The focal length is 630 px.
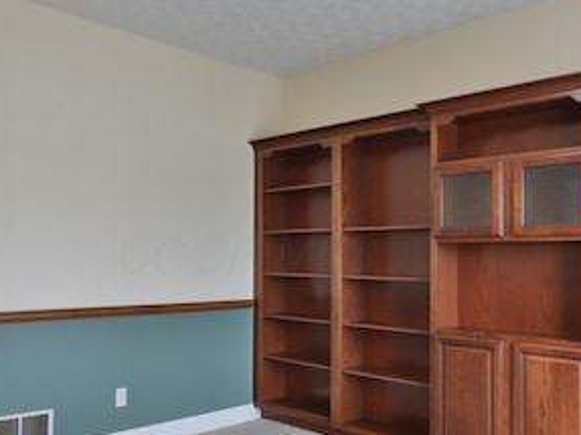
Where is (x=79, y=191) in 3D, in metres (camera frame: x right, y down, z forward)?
(-1.28, -0.15, 3.74)

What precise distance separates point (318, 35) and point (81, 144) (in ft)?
5.46

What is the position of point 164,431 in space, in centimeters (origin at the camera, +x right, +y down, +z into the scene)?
(-83, 142, 403)

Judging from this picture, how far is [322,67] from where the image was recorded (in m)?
4.83

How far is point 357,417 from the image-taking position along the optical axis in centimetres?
429

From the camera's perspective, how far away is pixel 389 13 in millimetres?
3845

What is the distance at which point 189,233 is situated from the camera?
4.36 meters

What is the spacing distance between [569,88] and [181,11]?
214cm

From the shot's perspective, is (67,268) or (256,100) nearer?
(67,268)

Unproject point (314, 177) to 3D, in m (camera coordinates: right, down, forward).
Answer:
(0.17, -0.30, 4.84)

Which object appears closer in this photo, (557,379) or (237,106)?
(557,379)

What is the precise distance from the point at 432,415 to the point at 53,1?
3.17 m

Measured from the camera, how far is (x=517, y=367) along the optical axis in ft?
10.9

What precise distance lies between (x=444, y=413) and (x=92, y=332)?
212 cm

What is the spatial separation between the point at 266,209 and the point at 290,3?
164 centimetres

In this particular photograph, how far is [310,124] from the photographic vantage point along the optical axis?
4873mm

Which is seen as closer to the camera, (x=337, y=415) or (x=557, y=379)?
(x=557, y=379)

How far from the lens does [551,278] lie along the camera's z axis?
3.59 m

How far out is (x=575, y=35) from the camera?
3.59 metres

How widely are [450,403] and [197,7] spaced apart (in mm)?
2665

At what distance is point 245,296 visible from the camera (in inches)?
186

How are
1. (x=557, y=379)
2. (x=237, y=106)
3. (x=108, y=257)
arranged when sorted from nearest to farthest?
1. (x=557, y=379)
2. (x=108, y=257)
3. (x=237, y=106)

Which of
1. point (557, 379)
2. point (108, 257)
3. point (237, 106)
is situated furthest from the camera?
point (237, 106)
